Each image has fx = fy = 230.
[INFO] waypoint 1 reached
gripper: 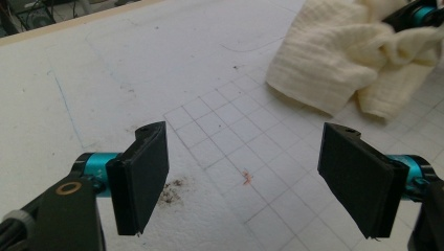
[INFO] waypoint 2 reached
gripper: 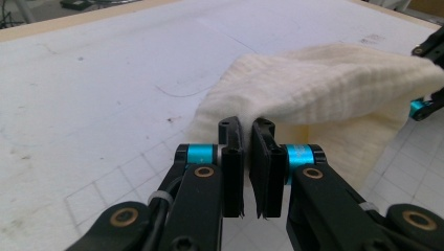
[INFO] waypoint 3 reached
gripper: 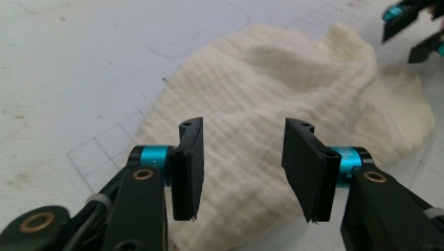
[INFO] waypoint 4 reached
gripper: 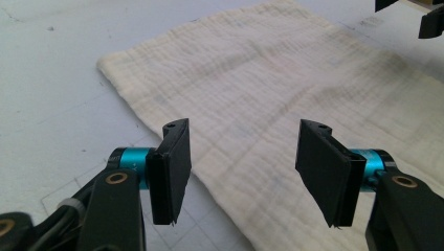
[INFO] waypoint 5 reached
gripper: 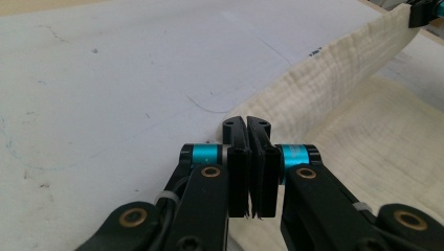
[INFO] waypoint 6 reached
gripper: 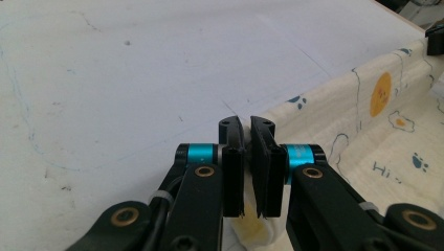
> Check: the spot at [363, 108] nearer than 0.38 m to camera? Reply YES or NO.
YES
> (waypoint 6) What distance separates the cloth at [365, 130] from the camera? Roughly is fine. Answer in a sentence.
It's 0.21 m away.
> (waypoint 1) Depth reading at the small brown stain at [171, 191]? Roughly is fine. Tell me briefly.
Roughly 0.16 m.
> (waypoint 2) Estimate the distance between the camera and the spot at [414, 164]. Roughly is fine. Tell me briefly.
0.20 m or so.
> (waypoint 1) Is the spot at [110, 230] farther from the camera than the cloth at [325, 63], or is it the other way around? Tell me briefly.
Probably the cloth at [325, 63].
